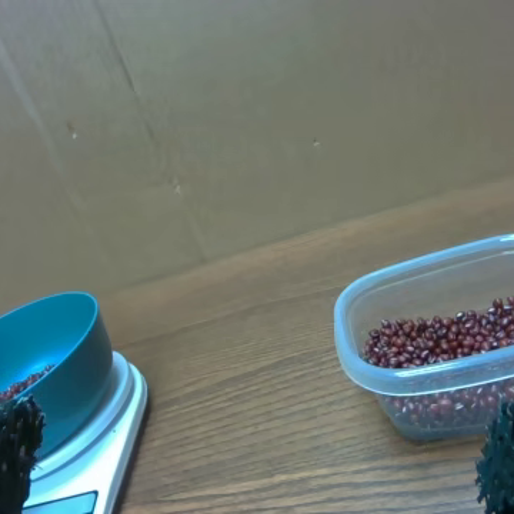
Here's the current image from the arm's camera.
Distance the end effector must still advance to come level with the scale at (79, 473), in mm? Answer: The scale at (79, 473): 166 millimeters.
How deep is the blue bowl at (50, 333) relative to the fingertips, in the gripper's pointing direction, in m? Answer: Estimated 0.296 meters.
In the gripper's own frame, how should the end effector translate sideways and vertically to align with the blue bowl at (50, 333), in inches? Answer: Move the gripper 8.2 inches left and 7.1 inches down.
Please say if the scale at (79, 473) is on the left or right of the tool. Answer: Left, judging by the image.
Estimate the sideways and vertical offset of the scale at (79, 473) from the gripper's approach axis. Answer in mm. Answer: To center the scale at (79, 473) on the tool axis, the gripper moves 138 millimeters left and 213 millimeters down.
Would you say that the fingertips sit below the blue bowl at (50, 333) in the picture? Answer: Yes.
